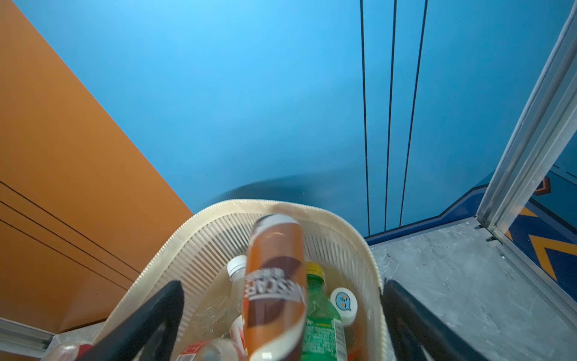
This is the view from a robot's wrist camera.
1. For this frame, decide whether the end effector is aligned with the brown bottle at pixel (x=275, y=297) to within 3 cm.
No
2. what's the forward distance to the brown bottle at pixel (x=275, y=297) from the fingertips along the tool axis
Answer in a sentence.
The remaining forward travel before the fingers are even with the brown bottle at pixel (x=275, y=297) is 0.038 m.
